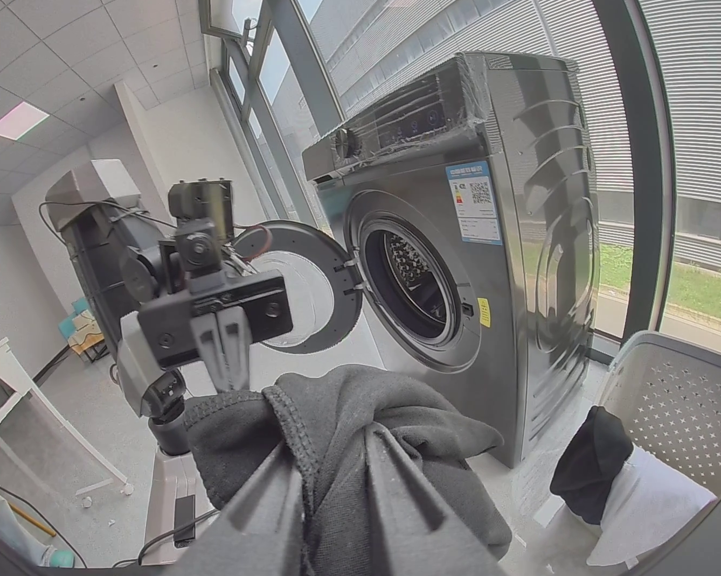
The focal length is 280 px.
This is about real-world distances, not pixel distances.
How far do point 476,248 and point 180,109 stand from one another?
498.0 centimetres

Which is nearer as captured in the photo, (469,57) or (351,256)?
(469,57)

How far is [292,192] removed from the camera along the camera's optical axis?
2.991m

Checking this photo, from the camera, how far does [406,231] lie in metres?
0.519

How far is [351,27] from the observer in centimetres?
101.2

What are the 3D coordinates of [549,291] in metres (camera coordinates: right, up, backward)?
(0.316, -0.007, -0.422)

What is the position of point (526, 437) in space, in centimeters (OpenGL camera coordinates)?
(37.9, -33.8, -54.2)

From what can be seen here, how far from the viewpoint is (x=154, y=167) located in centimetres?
262.2

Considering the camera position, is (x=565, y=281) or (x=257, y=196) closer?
(x=565, y=281)

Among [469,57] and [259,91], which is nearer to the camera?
[469,57]

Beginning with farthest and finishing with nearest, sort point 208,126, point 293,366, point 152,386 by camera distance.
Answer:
point 208,126 → point 293,366 → point 152,386

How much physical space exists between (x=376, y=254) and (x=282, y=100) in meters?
2.325

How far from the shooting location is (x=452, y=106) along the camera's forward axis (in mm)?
283

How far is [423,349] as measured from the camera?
0.690 m

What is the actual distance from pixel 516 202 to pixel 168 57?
4128mm

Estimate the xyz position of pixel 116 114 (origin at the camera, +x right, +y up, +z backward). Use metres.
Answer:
(-3.448, 2.498, -2.701)

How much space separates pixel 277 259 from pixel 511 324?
0.621 meters

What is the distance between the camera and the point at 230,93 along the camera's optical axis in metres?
3.410

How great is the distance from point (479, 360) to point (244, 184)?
14.745 feet

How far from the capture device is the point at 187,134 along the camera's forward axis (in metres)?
3.488

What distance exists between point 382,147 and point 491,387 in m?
0.480

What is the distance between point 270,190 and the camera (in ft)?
13.097

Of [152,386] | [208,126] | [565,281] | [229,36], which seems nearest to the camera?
[152,386]
